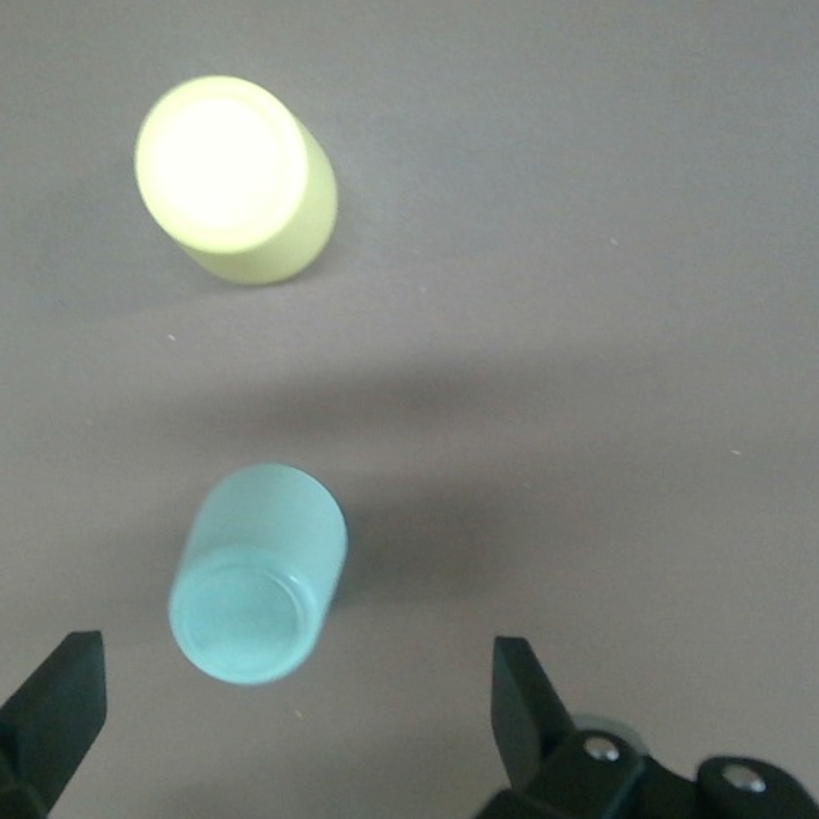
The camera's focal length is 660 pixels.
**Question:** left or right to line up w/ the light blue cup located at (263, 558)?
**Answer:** left

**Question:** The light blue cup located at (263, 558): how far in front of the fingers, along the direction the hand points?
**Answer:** approximately 75 mm

